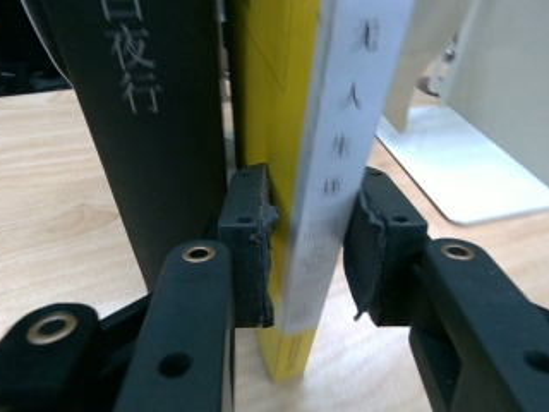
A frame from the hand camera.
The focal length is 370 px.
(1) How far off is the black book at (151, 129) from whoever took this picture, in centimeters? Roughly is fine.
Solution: 11
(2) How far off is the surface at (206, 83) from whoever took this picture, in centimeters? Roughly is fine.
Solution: 10
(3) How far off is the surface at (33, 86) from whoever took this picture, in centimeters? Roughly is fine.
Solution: 167
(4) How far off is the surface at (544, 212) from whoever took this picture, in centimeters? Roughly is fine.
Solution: 23
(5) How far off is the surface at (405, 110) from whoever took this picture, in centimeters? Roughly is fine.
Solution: 24
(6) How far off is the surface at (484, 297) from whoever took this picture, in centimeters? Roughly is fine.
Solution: 6
